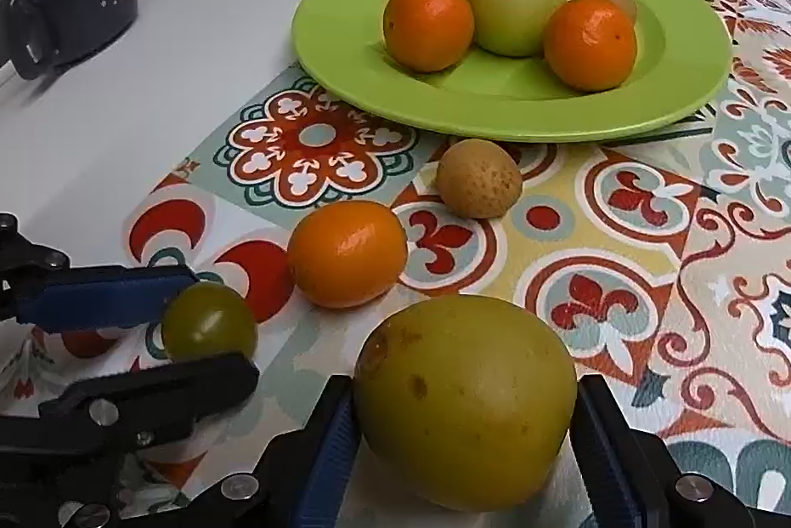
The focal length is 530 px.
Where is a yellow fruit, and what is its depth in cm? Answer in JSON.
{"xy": [465, 388], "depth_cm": 9.3}
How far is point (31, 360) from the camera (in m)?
0.14
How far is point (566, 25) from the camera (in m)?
0.19
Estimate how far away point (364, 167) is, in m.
0.20
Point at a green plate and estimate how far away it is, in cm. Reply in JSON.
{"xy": [352, 3], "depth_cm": 25.4}
